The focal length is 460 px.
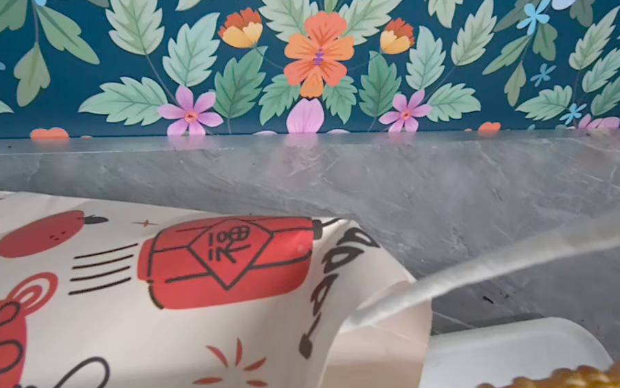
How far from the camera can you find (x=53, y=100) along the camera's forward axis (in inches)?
16.44

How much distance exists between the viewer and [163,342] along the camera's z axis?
6.54 inches

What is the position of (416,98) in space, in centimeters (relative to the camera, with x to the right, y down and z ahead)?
(12.1, -10.0, 53.7)

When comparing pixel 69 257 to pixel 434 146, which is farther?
pixel 434 146

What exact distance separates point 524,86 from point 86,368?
0.563 m

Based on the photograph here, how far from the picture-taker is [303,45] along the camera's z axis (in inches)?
17.83

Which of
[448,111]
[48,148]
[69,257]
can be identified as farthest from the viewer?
[448,111]

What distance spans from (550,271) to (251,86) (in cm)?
33.4

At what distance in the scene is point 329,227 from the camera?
0.187 meters

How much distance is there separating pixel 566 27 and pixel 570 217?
0.198 m

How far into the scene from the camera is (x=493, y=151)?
1.796 feet

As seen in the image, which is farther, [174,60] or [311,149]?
[311,149]

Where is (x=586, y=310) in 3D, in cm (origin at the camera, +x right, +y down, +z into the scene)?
(25.1, 10.0, 41.5)

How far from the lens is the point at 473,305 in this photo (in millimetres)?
392

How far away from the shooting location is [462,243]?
43.8cm

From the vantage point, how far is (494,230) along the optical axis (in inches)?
18.13

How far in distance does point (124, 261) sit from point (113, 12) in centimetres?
26.2

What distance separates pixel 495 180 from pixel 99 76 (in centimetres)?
41.1

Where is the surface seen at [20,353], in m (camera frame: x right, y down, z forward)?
(-0.111, 0.058, 0.171)

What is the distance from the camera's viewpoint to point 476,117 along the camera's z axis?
587 mm

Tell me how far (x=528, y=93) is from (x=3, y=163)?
57.0 cm

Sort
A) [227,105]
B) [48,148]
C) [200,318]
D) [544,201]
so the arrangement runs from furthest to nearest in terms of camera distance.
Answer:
[544,201], [227,105], [48,148], [200,318]

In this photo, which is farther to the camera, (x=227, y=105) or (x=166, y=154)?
(x=227, y=105)
